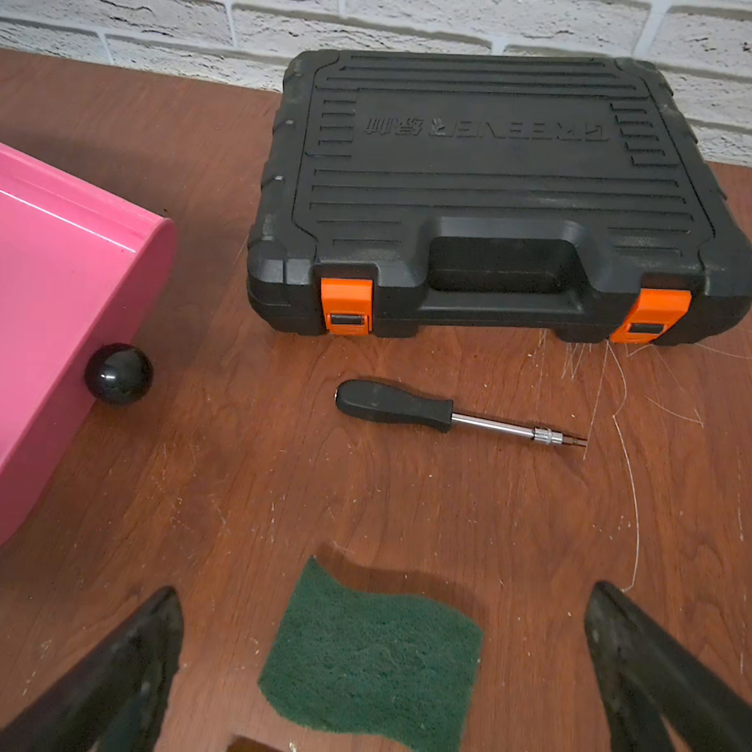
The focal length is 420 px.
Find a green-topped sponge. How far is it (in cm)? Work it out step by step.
Pixel: (371, 664)
Opposite edges: (278, 631), (470, 699)
Size in pixels = √((470 − 278)² + (699 − 631)²) = 204 px
Physical size ≈ 11.2 cm
Depth = focal length × physical size / size in pixels = 420 × 11.2 / 204 = 23.1 cm
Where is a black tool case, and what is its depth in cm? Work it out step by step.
Pixel: (505, 186)
Opposite edges: (262, 190), (725, 204)
Size in pixels = √((725 − 262)² + (204 − 190)²) = 463 px
Physical size ≈ 34.5 cm
Depth = focal length × physical size / size in pixels = 420 × 34.5 / 463 = 31.3 cm
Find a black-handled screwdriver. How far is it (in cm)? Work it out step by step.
Pixel: (380, 403)
Opposite edges: (335, 394), (586, 444)
Size in pixels = √((586 − 335)² + (444 − 394)²) = 256 px
Physical size ≈ 18.7 cm
Depth = focal length × physical size / size in pixels = 420 × 18.7 / 256 = 30.7 cm
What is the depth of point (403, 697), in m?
0.227
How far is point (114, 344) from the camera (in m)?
0.219
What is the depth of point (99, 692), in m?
0.069
